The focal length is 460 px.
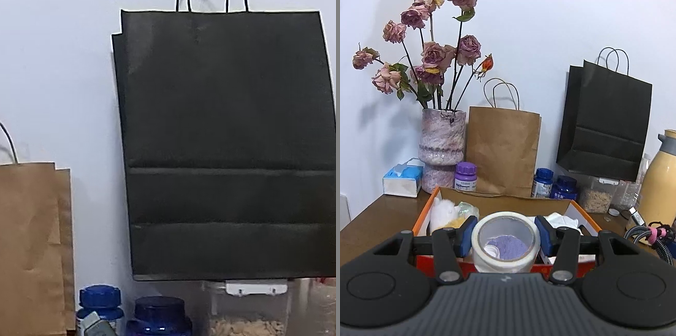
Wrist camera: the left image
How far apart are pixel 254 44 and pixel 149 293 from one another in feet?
1.163

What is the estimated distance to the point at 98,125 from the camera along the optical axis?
617mm

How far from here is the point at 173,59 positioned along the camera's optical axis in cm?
53.3

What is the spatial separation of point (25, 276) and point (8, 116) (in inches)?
8.98

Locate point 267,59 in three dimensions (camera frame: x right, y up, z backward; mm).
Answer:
(121, 134, -531)

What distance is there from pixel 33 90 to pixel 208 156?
263mm

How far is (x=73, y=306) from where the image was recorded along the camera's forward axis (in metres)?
0.556

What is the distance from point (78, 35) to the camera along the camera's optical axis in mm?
622

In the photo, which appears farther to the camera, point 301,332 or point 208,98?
point 301,332

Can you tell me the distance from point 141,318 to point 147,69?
30.3 cm

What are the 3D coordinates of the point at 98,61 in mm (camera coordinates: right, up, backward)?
(-90, 150, -622)

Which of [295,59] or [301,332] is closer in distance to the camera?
[295,59]

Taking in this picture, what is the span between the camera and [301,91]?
52.4cm

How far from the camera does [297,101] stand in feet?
1.719

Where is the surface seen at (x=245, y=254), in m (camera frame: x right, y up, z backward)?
(0.089, -0.093, -0.505)

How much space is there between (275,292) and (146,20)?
350 mm

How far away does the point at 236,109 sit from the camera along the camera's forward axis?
1.727ft

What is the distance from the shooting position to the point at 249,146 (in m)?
0.522

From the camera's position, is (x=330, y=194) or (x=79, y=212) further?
(x=79, y=212)

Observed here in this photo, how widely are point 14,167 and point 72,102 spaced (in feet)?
0.429

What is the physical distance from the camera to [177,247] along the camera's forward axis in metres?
0.500
